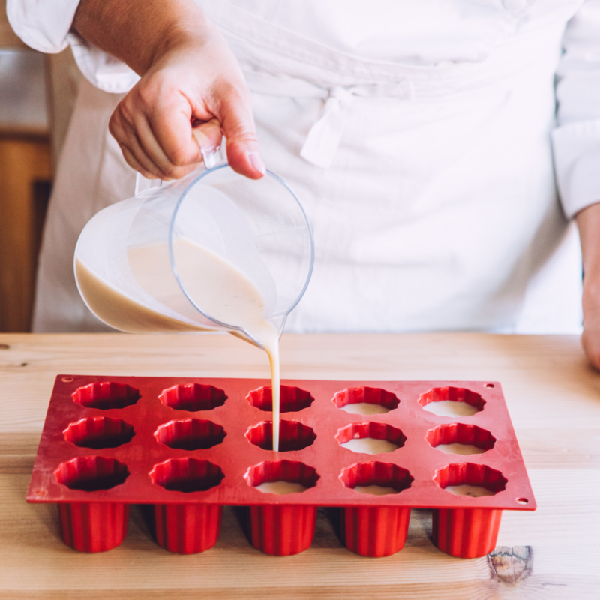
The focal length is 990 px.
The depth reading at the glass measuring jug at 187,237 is fifty-eight centimetres.
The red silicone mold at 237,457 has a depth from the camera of sixty centimetres.
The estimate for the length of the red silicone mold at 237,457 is thirty centimetres.
